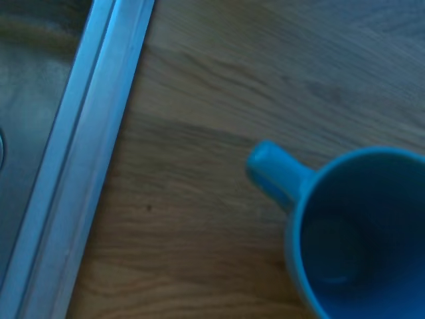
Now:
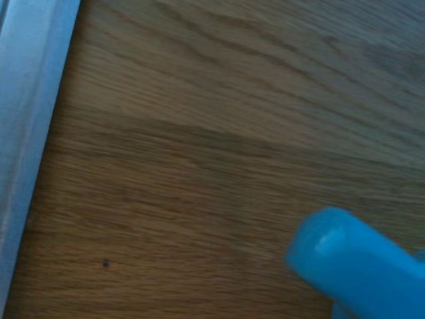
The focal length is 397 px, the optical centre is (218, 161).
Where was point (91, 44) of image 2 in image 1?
[145, 76]
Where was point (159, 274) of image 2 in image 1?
[181, 214]
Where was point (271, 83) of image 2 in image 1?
[250, 103]
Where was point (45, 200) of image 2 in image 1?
[114, 168]
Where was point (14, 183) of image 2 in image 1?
[99, 156]
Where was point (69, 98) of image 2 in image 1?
[129, 108]
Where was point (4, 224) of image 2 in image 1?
[93, 180]
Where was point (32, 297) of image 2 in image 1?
[105, 225]
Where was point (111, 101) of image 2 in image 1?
[154, 111]
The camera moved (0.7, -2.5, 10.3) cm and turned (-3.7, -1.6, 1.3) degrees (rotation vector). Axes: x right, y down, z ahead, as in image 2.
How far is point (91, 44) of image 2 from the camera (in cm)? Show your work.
Match in image 1: (145, 76)
Lens distortion: small
Corrected for the turn = (145, 76) rotated by (3.7, 1.6, -1.3) degrees = (153, 51)
Shift in x = 153 - 91 = 62 px
Pixels from centre = 153 - 218 = -65 px
Depth = (focal length * move right - pixels from centre * move ahead) / shift = (397 * 0.7 - (-65) * 10.3) / 62 = (277.9 - (-669.5)) / 62 = 947.4 / 62 = 15.3 cm
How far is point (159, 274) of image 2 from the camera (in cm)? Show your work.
Match in image 1: (181, 214)
Lens distortion: small
Corrected for the turn = (181, 214) rotated by (3.7, 1.6, -1.3) degrees = (193, 189)
Shift in y = 189 - 274 = -85 px
Pixels from centre = 189 - 161 = 28 px
Depth = (focal length * move down - pixels from centre * move ahead) / shift = (397 * (-2.5) - 28 * 10.3) / (-85) = (-992.5 - 288.4) / (-85) = -1280.9 / (-85) = 15.1 cm
